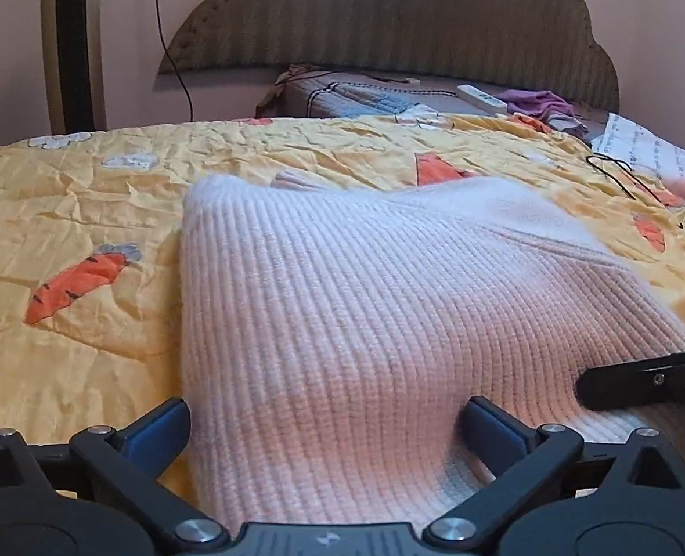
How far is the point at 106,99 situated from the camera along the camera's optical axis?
3.628ft

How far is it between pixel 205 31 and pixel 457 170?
1034mm

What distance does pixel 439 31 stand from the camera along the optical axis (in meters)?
1.337

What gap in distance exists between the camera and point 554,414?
14.6 centimetres

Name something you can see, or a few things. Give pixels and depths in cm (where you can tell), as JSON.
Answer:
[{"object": "pale pink ribbed knit garment", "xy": [367, 319], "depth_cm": 13.6}, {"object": "tower fan", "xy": [68, 23], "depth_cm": 62.7}, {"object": "black cable", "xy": [642, 187]}, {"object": "yellow carrot-print quilt", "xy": [13, 238], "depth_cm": 28.2}, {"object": "purple cloth", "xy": [536, 101], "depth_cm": 105.7}, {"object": "padded headboard", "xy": [390, 11], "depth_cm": 125.0}]

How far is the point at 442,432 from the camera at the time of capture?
0.416ft

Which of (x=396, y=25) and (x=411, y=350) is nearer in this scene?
(x=411, y=350)

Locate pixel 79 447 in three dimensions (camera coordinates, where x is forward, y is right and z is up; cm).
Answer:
(7.9, -5.9, -3.7)

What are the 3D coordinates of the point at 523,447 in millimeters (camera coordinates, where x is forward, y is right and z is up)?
(100, 47, -43)

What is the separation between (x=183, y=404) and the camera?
0.123 meters

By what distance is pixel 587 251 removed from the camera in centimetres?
19.0

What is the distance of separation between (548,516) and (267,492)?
69 mm

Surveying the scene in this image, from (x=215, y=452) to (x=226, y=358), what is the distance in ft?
0.099

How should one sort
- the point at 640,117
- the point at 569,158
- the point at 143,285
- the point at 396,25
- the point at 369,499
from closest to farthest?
1. the point at 369,499
2. the point at 143,285
3. the point at 569,158
4. the point at 396,25
5. the point at 640,117

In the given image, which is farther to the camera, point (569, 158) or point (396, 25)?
point (396, 25)

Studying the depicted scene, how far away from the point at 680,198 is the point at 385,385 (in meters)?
0.757

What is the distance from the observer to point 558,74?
1.591m

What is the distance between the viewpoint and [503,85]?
154.4 cm
